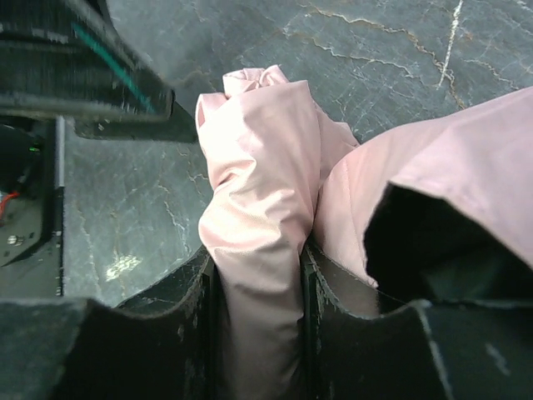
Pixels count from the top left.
My fingers vs the pale pink fabric umbrella seen at 271,145: how far apart, left to right? Measured left/right from the fingertips, the pale pink fabric umbrella seen at 271,145 sits 0.004 m to the right.
Moving forward 0.02 m along where it's aimed, does the hand stay short of the pale pink fabric umbrella seen at 271,145? no
